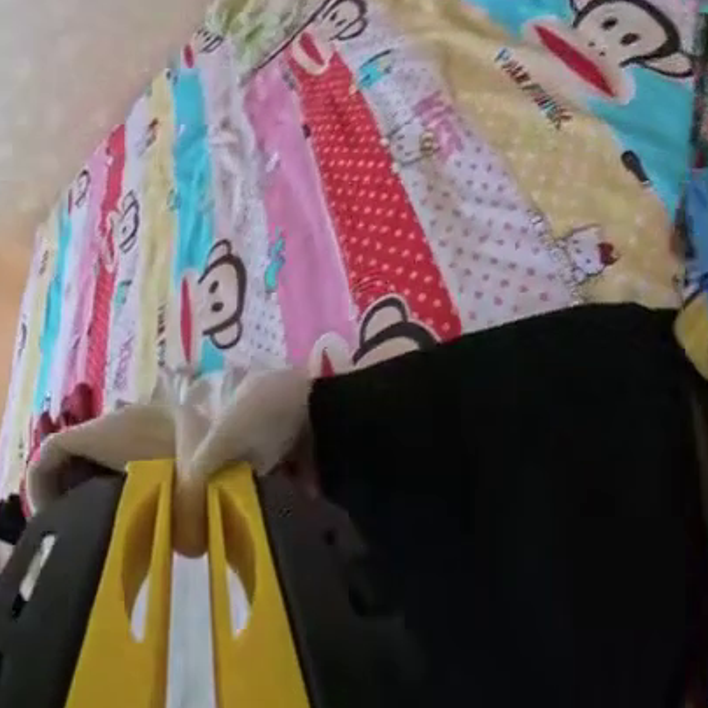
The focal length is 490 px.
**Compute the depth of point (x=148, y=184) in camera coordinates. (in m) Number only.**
1.071

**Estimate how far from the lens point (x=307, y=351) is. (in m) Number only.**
0.601

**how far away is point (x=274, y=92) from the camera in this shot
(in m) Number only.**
0.866

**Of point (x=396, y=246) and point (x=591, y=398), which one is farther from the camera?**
point (x=396, y=246)

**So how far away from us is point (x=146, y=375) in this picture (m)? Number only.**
0.787

